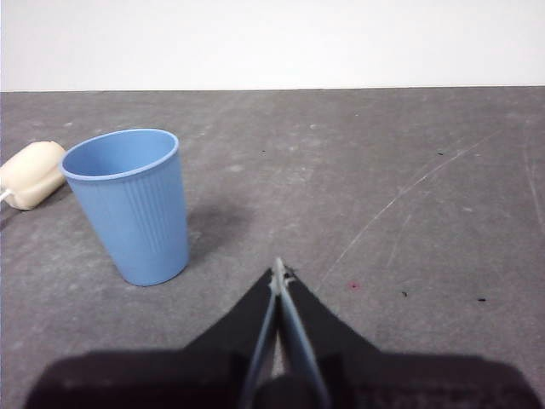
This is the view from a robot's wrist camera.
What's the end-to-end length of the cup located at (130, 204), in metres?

0.128 metres.

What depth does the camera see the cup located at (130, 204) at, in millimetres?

259 millimetres.

